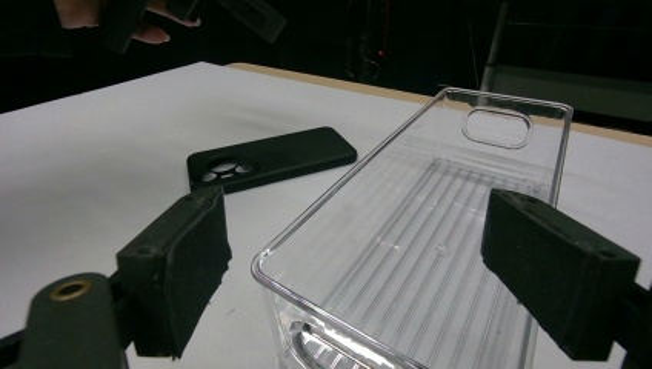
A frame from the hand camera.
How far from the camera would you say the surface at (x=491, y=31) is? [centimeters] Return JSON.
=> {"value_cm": 163.0}
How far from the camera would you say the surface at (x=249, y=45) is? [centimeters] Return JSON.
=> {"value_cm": 167.2}
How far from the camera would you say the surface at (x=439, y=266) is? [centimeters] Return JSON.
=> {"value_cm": 22.5}
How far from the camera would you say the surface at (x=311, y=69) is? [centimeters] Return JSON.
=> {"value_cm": 171.2}
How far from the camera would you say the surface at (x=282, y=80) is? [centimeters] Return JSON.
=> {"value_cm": 57.3}
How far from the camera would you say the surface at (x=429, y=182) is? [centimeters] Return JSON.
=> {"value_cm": 30.7}
